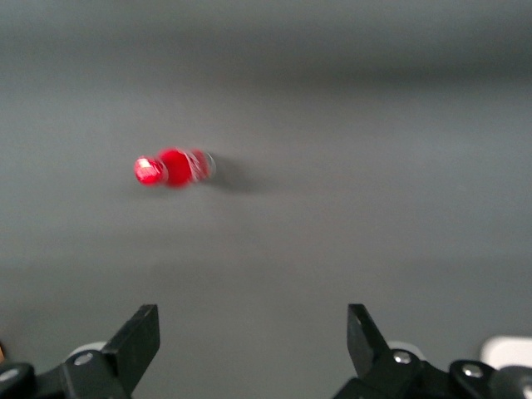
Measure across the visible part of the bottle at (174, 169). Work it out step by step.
Real span ≈ 5.6 cm
Opposite edges: (174, 147), (174, 187)
Apparent span = 187 - 147 = 40 px
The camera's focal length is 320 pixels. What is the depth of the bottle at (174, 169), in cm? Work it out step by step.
Depth = focal length · real span / apparent span = 320 · 5.6 / 40 = 44.8 cm
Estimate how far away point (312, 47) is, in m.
0.498
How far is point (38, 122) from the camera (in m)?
0.534
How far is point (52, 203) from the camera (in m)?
0.546
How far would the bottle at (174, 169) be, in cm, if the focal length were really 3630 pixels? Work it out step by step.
Depth = focal length · real span / apparent span = 3630 · 5.6 / 40 = 508.2 cm
